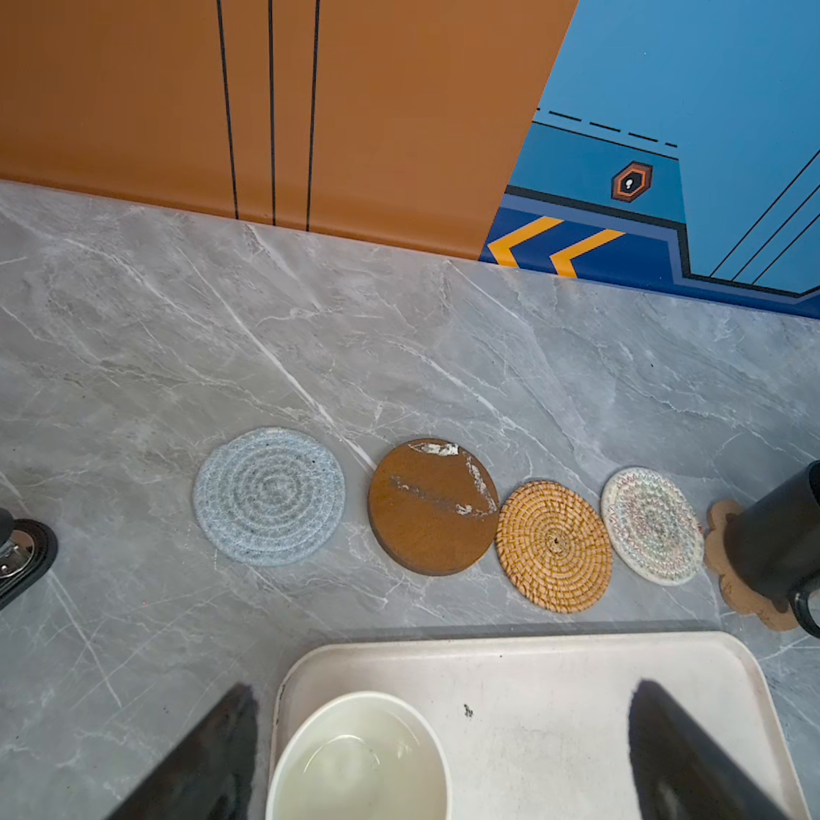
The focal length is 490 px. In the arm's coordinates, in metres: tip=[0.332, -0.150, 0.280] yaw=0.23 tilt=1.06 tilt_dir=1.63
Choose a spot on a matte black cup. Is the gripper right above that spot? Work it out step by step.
Matte black cup: pixel (812, 525)
Going straight down, the gripper lands at: (318, 756)
Error right in the image ≈ 0.352 m
Error up in the image ≈ 0.140 m
Image right, in the arm's axes = (cos(yaw), sin(yaw)) = (cos(0.23), sin(0.23)) = (0.974, 0.228)
Image up, in the arm's axes = (-sin(yaw), cos(yaw)) = (-0.228, 0.974)
Move = error right × image right + error up × image up = 0.352 × (0.974, 0.228) + 0.140 × (-0.228, 0.974) = (0.311, 0.217) m
New position = tip + move = (0.332, -0.150) + (0.311, 0.217) = (0.643, 0.067) m
Length of the move = √(0.311² + 0.217²) = 0.379 m
Lined up (within 0.02 m)? 0.379 ≥ 0.02, so no
